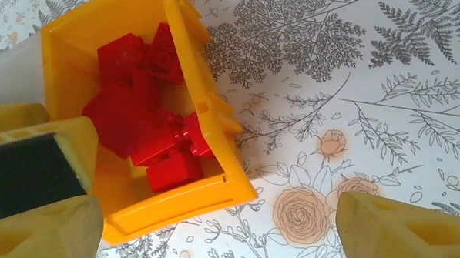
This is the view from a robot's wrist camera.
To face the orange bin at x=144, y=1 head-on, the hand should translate 5.7 cm left and 3.6 cm up.
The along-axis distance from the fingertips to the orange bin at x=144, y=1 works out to 18.2 cm.
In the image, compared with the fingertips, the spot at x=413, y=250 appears lower.
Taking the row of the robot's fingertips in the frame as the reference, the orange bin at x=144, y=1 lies above it.
